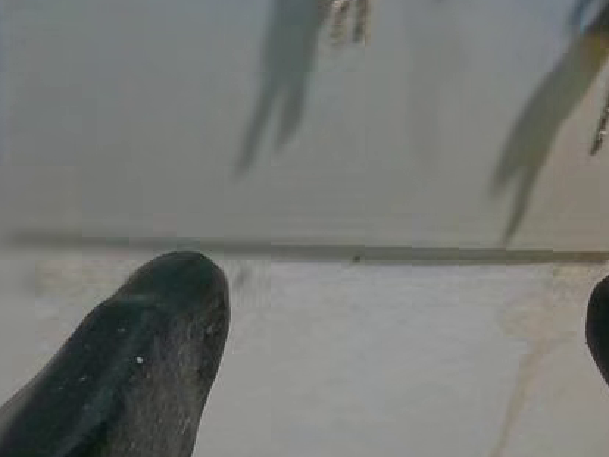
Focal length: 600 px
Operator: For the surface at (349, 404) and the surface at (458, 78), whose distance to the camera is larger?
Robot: the surface at (349, 404)
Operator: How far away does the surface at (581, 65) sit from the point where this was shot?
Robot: about 261 mm
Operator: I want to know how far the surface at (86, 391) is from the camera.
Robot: about 65 mm
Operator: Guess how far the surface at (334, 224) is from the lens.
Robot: about 271 mm
